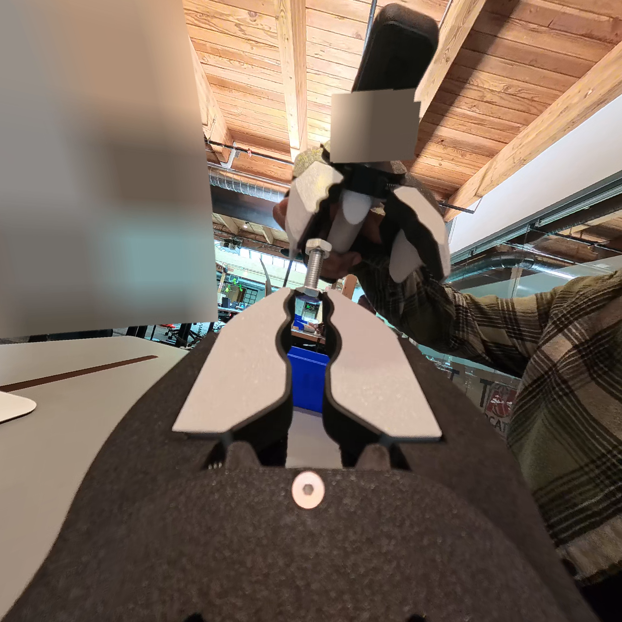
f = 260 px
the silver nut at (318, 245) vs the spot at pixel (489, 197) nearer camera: silver nut at (318, 245)
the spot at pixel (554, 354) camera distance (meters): 0.3
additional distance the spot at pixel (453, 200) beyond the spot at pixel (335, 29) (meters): 1.6
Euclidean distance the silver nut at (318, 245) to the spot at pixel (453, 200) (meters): 4.6
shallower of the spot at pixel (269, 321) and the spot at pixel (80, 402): spot at pixel (269, 321)
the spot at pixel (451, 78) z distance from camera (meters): 2.4
